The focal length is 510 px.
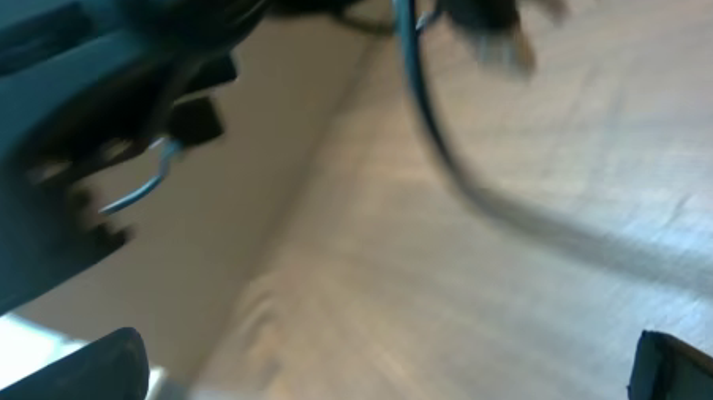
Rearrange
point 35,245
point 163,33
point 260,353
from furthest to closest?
point 260,353, point 35,245, point 163,33

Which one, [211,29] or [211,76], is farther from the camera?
[211,76]

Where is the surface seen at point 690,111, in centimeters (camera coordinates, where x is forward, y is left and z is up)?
(24.2, -16.8, 4.4)

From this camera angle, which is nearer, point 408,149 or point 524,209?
point 524,209

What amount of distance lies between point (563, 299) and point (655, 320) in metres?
0.05

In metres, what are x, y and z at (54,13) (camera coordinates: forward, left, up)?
(0.098, 0.057, 0.035)

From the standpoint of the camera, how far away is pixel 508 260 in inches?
12.45

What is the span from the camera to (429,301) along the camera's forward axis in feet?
1.23

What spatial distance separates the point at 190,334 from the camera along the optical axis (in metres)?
0.86

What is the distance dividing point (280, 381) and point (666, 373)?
1.684 feet

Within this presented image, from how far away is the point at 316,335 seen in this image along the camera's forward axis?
524 mm

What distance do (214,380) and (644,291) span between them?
2.224ft

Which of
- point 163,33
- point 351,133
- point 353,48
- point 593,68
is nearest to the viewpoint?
point 163,33

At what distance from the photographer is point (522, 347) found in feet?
0.90

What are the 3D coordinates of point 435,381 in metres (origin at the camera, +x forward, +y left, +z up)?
(0.328, -0.051, -0.115)

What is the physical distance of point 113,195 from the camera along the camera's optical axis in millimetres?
808

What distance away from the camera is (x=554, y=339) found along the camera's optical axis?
0.849 feet

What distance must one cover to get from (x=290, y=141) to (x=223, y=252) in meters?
0.21

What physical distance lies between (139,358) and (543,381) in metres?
0.21

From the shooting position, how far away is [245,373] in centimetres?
66.5

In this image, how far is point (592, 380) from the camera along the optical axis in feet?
0.75

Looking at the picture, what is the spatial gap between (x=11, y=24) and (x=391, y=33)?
2.490ft

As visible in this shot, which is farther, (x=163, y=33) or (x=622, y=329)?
(x=622, y=329)
